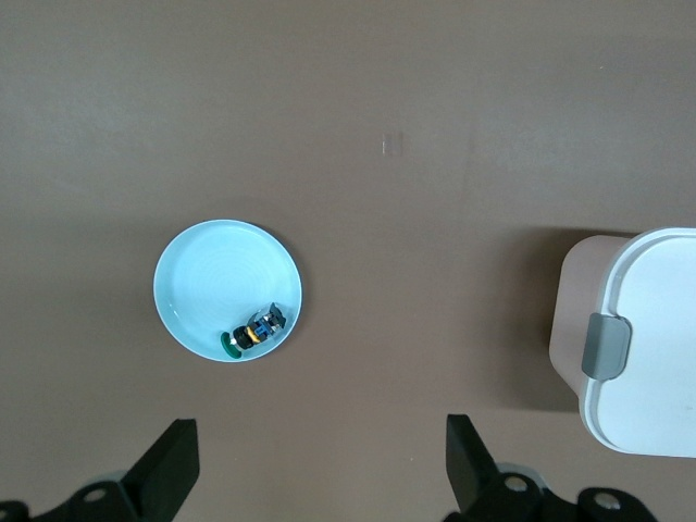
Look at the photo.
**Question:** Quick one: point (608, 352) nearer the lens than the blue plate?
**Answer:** yes

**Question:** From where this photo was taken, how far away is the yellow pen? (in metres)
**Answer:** I don't see any yellow pen in this image.

